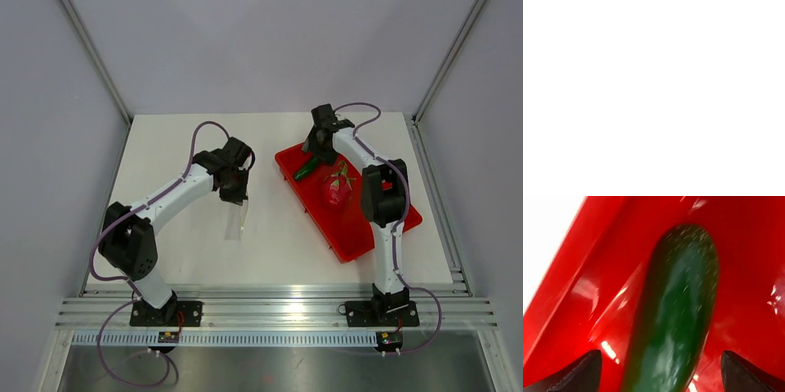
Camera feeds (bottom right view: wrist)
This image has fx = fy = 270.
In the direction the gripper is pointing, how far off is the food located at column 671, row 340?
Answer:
Approximately 0.6 centimeters.
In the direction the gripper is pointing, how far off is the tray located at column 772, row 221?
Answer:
Approximately 5.8 centimeters.
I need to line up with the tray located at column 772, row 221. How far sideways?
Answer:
Right 6.2 centimeters.
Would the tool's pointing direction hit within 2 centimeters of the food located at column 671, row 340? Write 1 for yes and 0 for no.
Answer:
1
